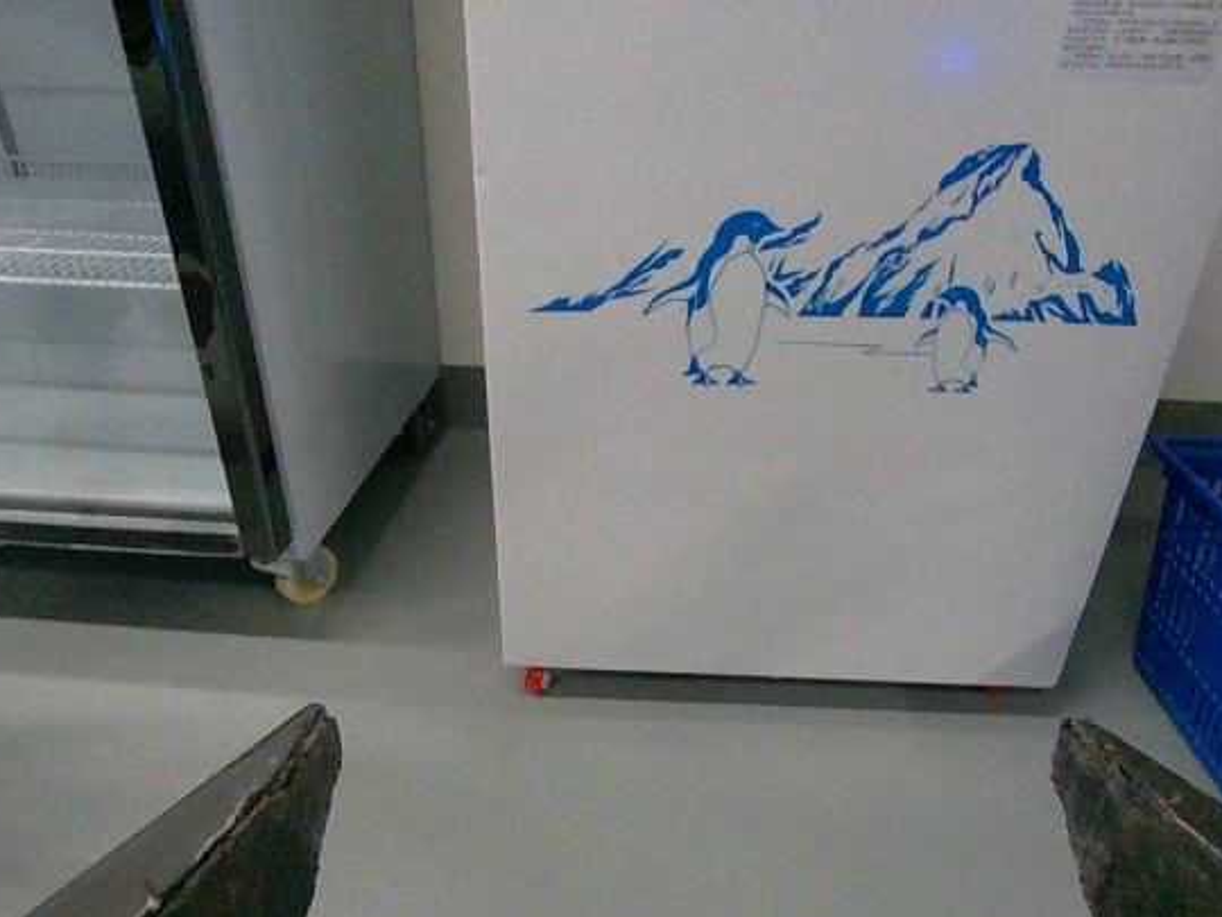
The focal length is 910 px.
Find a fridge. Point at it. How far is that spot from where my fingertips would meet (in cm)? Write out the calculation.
Where the fingertips would meet: at (693, 747), depth ≈ 10.2 cm
Fridge: at (838, 272), depth ≈ 61.7 cm
Forward = object depth − fingertip depth = 61.7 − 10.2 = 51.5 cm
Right of the fingertips ≈ 14.5 cm
Down from the fingertips ≈ -21.6 cm
Straight-line distance = √(forward² + right² + down²) = √(51.5² + 14.5² + (-21.6)²) = 57.7 cm
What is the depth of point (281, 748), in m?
0.088
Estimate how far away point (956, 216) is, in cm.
59.1
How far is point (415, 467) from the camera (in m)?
1.259
